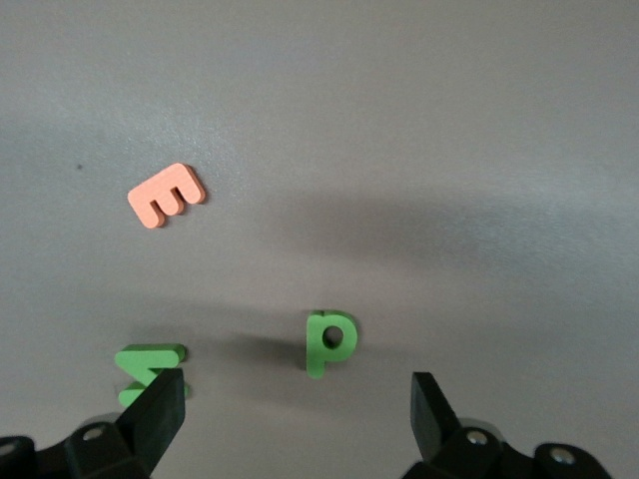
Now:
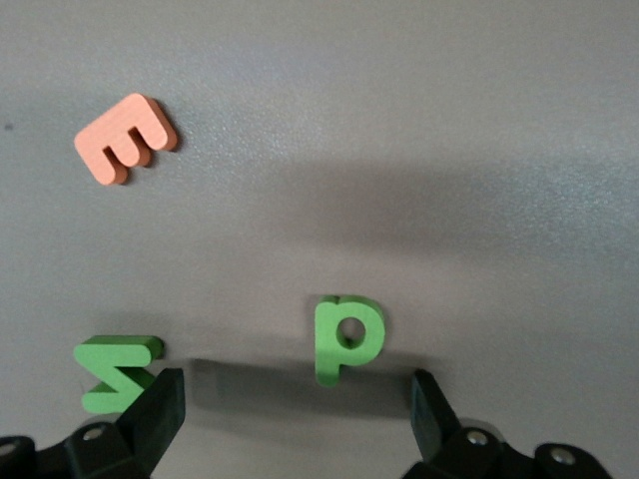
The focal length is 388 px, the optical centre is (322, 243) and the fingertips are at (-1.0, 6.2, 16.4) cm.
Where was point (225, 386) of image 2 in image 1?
[235, 382]
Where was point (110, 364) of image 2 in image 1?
[144, 366]
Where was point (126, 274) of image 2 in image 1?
[159, 296]
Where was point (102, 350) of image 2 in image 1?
[139, 355]
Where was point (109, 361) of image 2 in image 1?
[144, 364]
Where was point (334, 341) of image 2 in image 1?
[320, 344]
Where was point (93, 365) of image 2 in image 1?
[130, 368]
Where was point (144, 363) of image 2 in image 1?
[172, 365]
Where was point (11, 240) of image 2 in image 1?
[64, 269]
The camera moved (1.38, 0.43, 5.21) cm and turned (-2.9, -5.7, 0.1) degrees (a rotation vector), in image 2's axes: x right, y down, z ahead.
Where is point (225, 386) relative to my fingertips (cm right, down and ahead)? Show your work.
Same point in image 1: (235, 382)
Lens distortion: small
With the camera's turn undone = (235, 382) rotated by (2.9, 5.7, -0.1) degrees = (276, 358)
Parallax in x = 276 - 225 = 51 px
Pixels from centre = 276 - 322 = -46 px
Depth = (focal length * move right - pixels from centre * move ahead) / parallax = (388 * 1.38 - (-46) * 5.21) / 51 = (535.44 - (-239.66)) / 51 = 775.1 / 51 = 15.2 cm
Right of the camera = (x - centre x) * depth / focal length = (225 - 322) * 15.2 / 388 = -3.8 cm
Down from the camera = (y - centre y) * depth / focal length = (386 - 243) * 15.2 / 388 = 5.6 cm
Offset = (right, down, depth) - fingertips = (-3.8, 5.6, 15.2) - (-1.0, 6.2, 16.4) = (-2.8, -0.6, -1.2) cm
If I closed now, would that point be between the fingertips? maybe
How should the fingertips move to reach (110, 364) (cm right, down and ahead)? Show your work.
Same point in image 1: (144, 366)
Lens distortion: small
With the camera's turn undone = (144, 366) rotated by (2.9, 5.7, -0.1) degrees = (191, 341)
Parallax in x = 191 - 110 = 81 px
Pixels from centre = 191 - 322 = -131 px
Depth = (focal length * move right - pixels from centre * move ahead) / parallax = (388 * 1.38 - (-131) * 5.21) / 81 = (535.44 - (-682.51)) / 81 = 1217.95 / 81 = 15.0 cm
Right of the camera ≈ -8.3 cm
Down from the camera ≈ 4.8 cm
Offset = (right, down, depth) - fingertips = (-8.3, 4.8, 15.0) - (-1.0, 6.2, 16.4) = (-7.3, -1.4, -1.4) cm
If I closed now, would that point be between the fingertips? no
